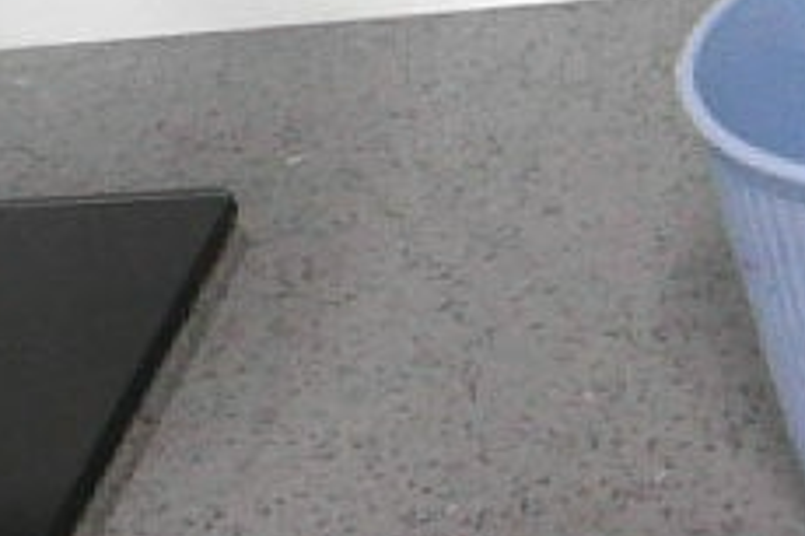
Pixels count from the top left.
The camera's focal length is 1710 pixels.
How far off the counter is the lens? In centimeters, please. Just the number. 24.9
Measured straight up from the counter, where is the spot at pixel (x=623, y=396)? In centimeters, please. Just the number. 0.0
